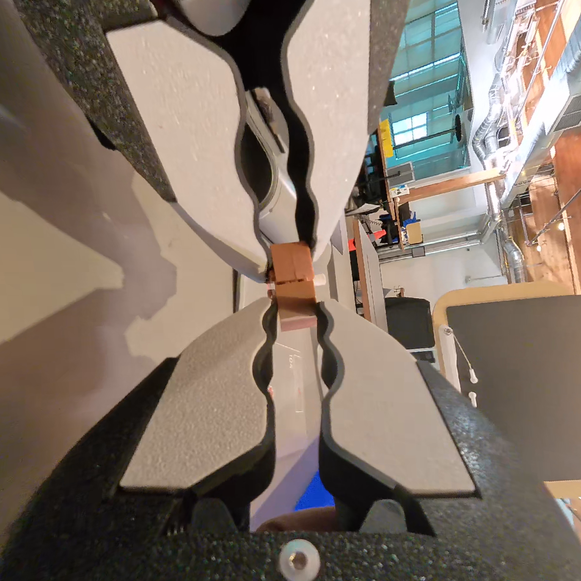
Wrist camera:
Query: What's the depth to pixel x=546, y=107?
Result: ~406.3 centimeters.
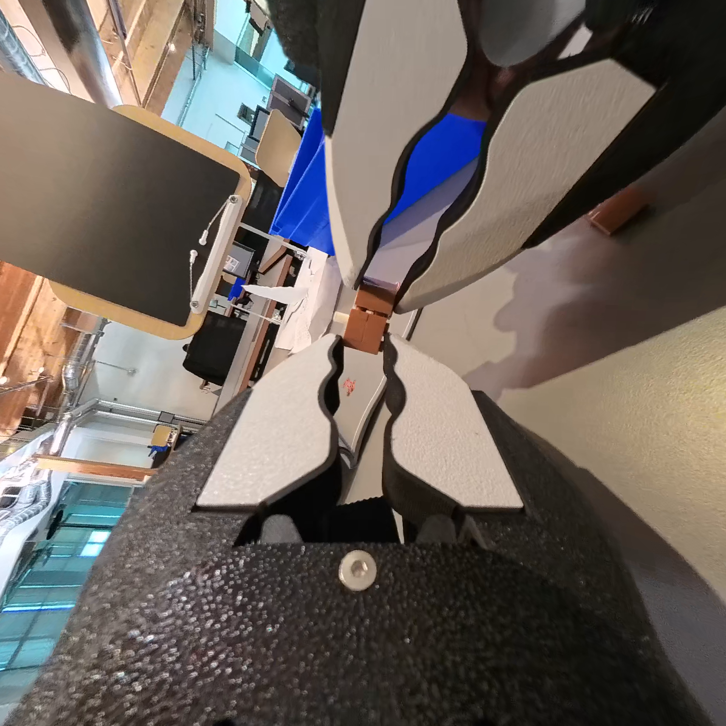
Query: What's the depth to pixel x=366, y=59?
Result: ~7.6 centimeters.
